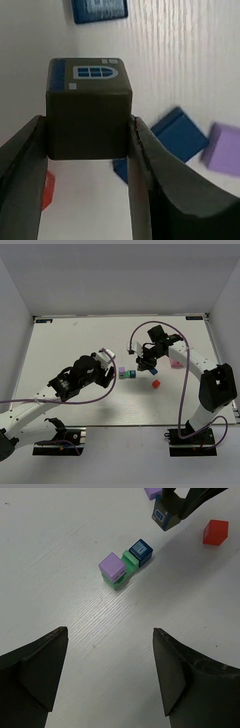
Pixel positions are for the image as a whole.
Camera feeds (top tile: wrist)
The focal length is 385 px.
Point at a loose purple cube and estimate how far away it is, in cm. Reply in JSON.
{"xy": [230, 148], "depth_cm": 25.0}
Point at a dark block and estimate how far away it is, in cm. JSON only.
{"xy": [88, 107], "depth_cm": 13.1}
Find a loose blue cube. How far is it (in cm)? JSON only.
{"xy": [183, 133], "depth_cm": 24.5}
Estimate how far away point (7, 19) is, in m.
0.235
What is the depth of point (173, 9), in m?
0.238
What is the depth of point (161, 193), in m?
0.077
